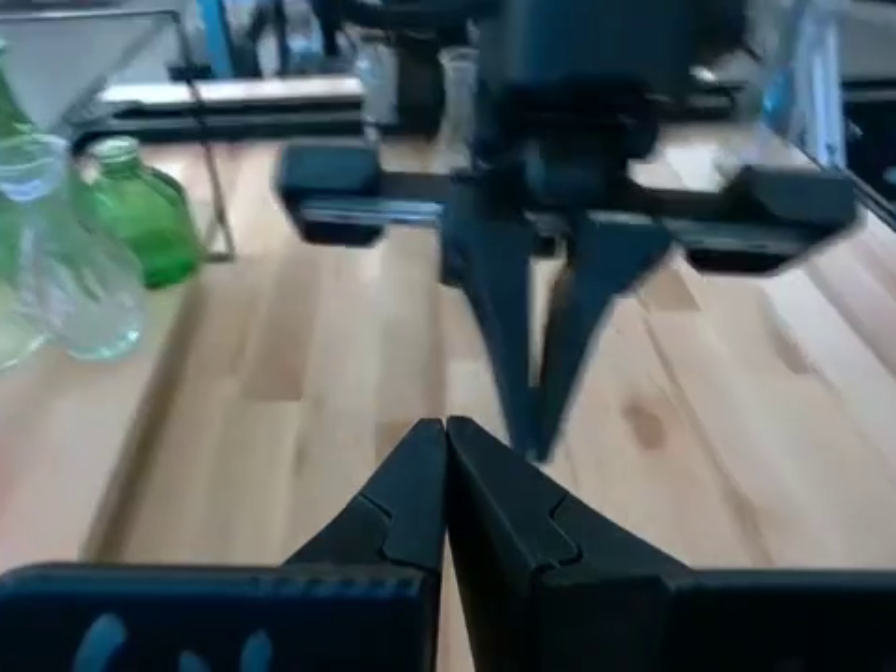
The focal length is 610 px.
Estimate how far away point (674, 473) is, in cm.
31.5
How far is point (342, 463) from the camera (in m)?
0.33
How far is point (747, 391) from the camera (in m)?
0.36
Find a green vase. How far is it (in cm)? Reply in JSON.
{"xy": [139, 198], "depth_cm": 36.2}
